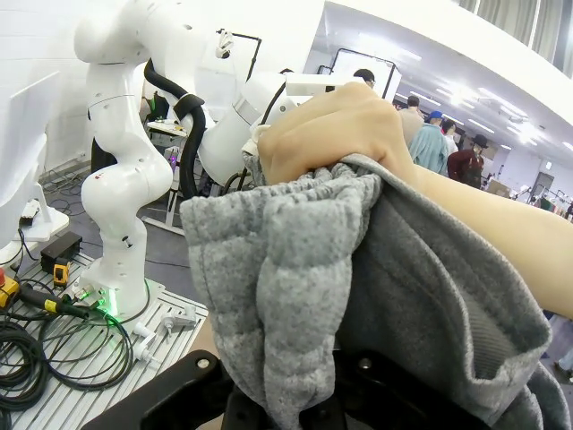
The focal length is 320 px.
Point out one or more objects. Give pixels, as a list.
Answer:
- waistband [286, 260]

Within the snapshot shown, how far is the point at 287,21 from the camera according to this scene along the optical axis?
3.360m

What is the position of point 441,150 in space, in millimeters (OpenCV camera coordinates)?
(1863, -873, 3541)

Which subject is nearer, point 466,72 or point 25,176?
point 25,176

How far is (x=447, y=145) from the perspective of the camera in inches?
142.63

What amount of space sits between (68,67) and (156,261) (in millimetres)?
1981

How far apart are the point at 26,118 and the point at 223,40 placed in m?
1.951

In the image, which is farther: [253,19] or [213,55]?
[253,19]

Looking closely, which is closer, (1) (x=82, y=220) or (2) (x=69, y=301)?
(2) (x=69, y=301)

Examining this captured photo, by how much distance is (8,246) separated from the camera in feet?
2.219

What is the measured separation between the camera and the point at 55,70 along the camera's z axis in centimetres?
206.7

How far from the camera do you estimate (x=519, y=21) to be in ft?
8.515

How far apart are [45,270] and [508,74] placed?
184.66 inches

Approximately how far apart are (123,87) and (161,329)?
58.2 centimetres

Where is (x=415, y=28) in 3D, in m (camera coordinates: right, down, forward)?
(1.523, -2.295, 3.144)

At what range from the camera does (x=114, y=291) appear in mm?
695

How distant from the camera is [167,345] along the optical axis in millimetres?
718

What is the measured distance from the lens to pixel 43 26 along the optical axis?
1650mm
